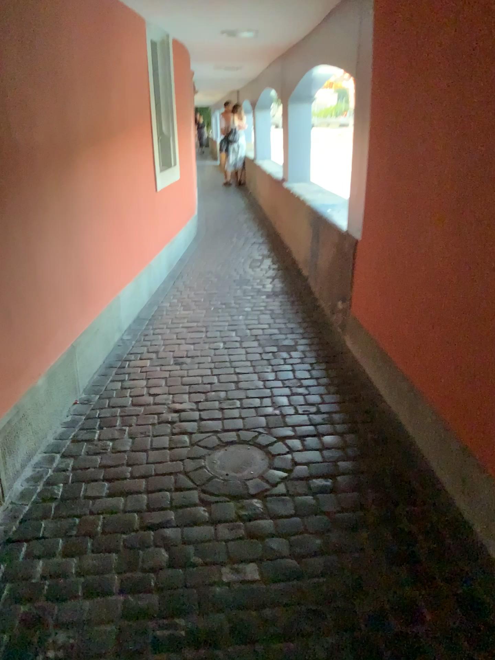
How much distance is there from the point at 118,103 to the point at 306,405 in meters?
2.22

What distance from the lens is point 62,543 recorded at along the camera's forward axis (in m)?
1.80

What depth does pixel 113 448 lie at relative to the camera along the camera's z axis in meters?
2.31

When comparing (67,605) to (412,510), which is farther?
(412,510)

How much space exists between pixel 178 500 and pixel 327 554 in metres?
0.57

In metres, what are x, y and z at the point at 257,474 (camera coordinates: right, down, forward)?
(0.04, 0.59, 2.13)

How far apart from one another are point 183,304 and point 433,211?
230 centimetres

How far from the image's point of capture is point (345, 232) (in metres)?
3.72

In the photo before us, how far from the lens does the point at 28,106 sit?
2160 millimetres

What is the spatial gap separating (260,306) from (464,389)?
86.6 inches

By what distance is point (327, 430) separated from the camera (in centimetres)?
241

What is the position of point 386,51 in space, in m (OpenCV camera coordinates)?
(0.65, -1.25, 2.53)

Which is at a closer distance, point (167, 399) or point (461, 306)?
point (461, 306)

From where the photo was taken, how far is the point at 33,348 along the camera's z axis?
2217 mm

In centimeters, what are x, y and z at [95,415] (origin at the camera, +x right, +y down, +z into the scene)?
(-71, 43, 257)

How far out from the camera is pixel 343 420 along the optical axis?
97.9 inches

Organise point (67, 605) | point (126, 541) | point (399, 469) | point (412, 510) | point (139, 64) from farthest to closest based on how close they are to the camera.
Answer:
point (139, 64)
point (399, 469)
point (412, 510)
point (126, 541)
point (67, 605)

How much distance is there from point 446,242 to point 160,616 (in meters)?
1.55

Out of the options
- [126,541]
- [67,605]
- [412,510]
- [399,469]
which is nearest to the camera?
[67,605]

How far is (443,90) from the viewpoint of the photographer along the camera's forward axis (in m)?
1.95

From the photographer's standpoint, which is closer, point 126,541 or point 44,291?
point 126,541

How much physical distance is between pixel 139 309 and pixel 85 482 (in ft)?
6.41

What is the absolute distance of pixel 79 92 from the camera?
2729 mm
